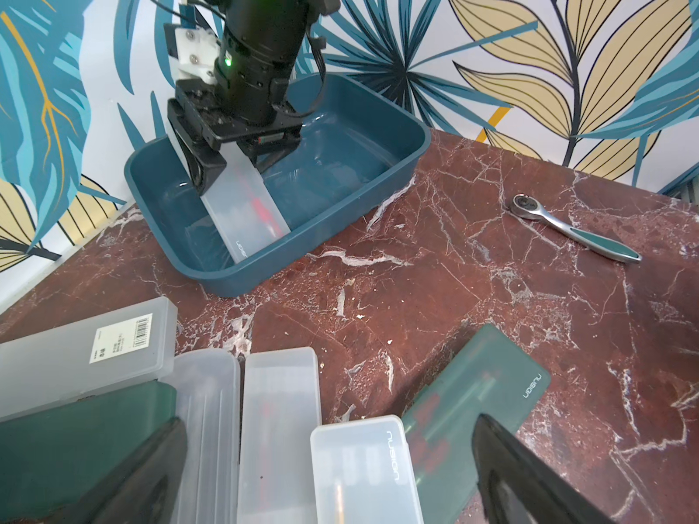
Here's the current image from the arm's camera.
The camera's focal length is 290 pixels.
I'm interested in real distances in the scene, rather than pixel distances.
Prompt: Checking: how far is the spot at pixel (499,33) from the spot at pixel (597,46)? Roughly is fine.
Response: 5 in

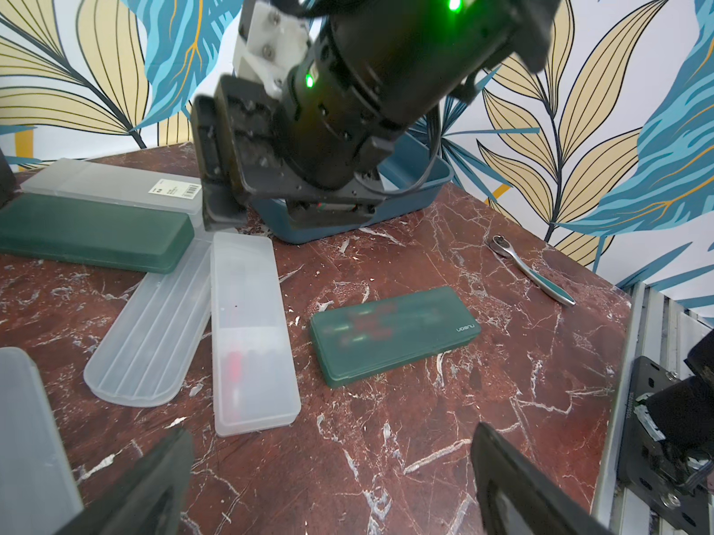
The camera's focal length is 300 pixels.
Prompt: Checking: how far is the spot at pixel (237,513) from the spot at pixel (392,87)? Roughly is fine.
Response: 11 in

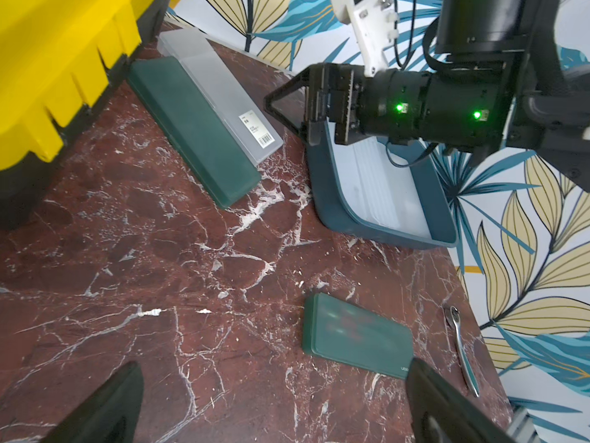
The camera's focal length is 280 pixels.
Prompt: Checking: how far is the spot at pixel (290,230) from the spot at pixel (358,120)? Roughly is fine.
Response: 7 in

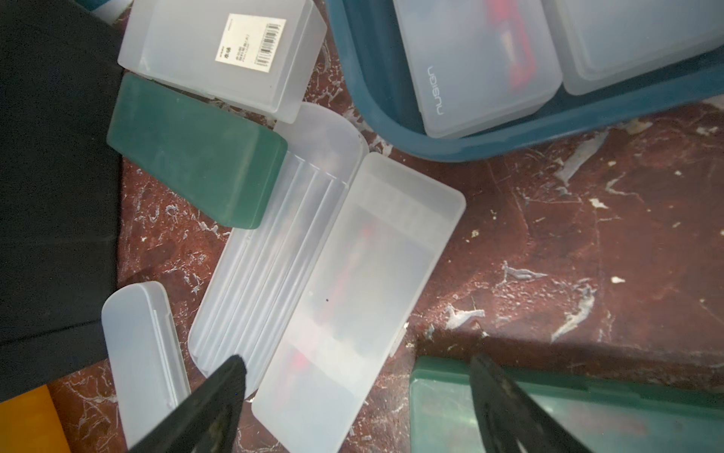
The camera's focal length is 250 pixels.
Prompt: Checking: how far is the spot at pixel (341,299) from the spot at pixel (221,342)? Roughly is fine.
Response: 5 in

